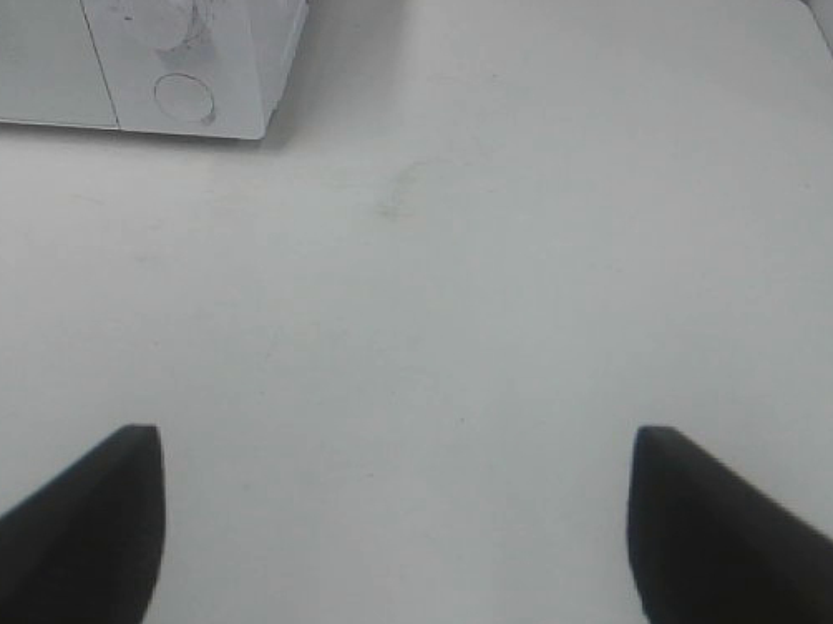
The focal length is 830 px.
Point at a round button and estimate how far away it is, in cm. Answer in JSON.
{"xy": [185, 98], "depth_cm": 50.4}
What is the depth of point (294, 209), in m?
0.503
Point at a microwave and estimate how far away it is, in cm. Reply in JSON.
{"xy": [118, 15], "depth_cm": 46.5}
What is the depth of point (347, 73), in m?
0.599
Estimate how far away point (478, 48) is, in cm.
62.0
